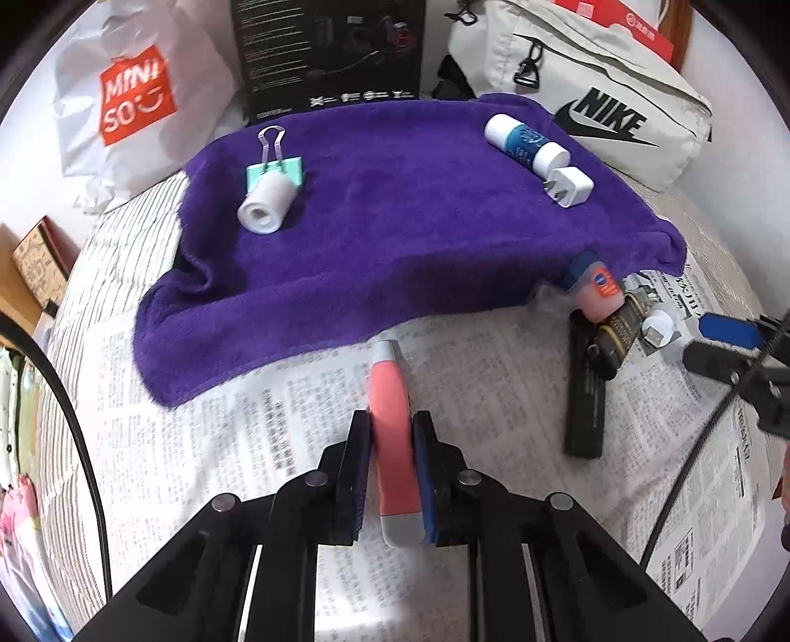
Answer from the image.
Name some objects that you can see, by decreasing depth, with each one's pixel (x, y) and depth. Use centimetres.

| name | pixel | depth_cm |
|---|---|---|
| white blue bottle | [531, 148] | 19.5 |
| green binder clip | [292, 167] | 18.5 |
| purple towel | [402, 212] | 18.2 |
| white power adapter | [568, 186] | 18.0 |
| white tape roll | [264, 210] | 15.8 |
| pink bottle | [595, 291] | 12.6 |
| dark brown tube | [613, 341] | 12.4 |

